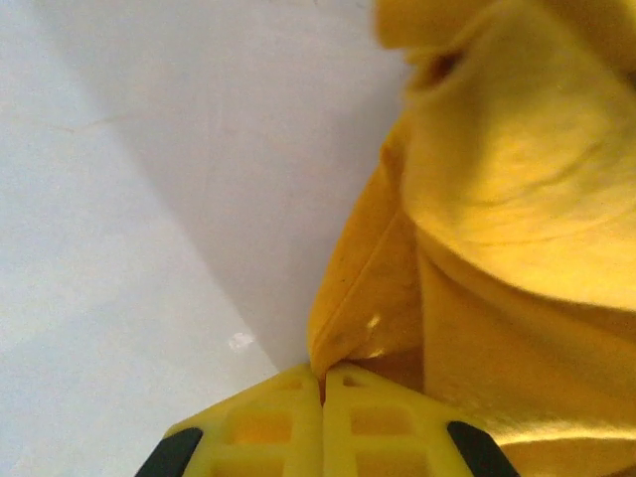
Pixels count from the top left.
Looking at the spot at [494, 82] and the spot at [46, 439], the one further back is the spot at [46, 439].
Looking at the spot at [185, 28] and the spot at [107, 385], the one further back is the spot at [107, 385].
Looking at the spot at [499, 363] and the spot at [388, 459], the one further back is the spot at [499, 363].
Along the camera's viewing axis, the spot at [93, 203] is 9.0 cm out.
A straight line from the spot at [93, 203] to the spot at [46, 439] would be 7.5 cm long.
